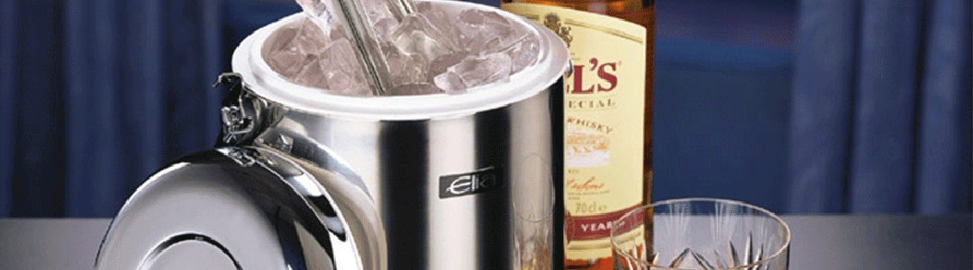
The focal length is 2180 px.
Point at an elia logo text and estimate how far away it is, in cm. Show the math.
Location: (469, 183)
Endpoints: (439, 188), (499, 178)
Apparent size = √((499 − 439)² + (188 − 178)²) = 61 px
Physical size ≈ 2.4 cm
Distance = focal length × physical size ÷ apparent size = 2180 × 2.4 ÷ 61 = 85.8 cm
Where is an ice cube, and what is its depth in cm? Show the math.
Location: (475, 72)
Endpoints: (436, 84), (510, 61)
Apparent size = √((510 − 436)² + (84 − 61)²) = 77 px
Physical size ≈ 3.2 cm
Distance = focal length × physical size ÷ apparent size = 2180 × 3.2 ÷ 77 = 90.6 cm
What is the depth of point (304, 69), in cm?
91.5
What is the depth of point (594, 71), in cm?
98.7
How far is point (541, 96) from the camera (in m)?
0.891
